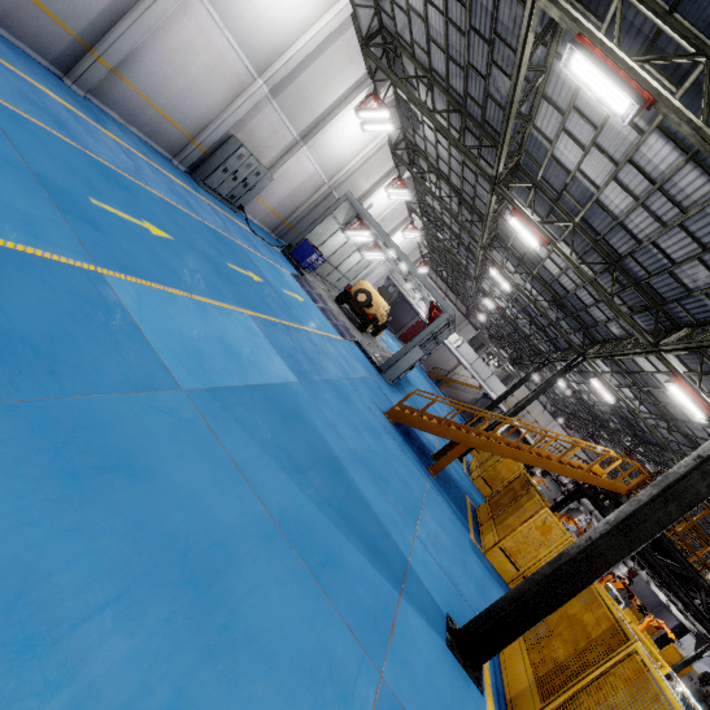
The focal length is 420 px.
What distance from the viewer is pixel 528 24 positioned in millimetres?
7339

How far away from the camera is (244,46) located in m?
12.6

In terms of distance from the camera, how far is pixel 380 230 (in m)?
19.7

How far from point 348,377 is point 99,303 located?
8974mm

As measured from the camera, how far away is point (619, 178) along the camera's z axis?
1012 cm

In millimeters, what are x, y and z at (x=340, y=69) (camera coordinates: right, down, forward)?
(-524, -11136, 15737)

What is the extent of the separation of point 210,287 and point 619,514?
8452 millimetres

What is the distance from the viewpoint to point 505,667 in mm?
7400

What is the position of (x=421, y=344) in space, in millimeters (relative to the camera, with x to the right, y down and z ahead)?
(3419, -574, 20952)

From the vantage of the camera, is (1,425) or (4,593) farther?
(1,425)

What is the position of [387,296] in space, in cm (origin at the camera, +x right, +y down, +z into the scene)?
(195, -346, 2405)

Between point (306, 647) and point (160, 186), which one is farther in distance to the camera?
point (160, 186)

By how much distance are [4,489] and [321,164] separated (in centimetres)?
1984

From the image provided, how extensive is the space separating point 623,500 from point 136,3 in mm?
18500

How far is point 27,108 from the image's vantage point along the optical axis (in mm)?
7566

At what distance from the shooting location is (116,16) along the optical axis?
10096mm

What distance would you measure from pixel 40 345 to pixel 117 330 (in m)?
1.15

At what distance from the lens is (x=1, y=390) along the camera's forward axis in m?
3.40

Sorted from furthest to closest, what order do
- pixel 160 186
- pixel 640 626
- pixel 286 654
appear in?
pixel 640 626, pixel 160 186, pixel 286 654

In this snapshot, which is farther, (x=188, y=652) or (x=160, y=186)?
(x=160, y=186)

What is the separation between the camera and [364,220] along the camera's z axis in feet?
70.1

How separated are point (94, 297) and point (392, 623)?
18.4 ft

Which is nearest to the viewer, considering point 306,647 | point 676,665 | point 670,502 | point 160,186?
point 306,647
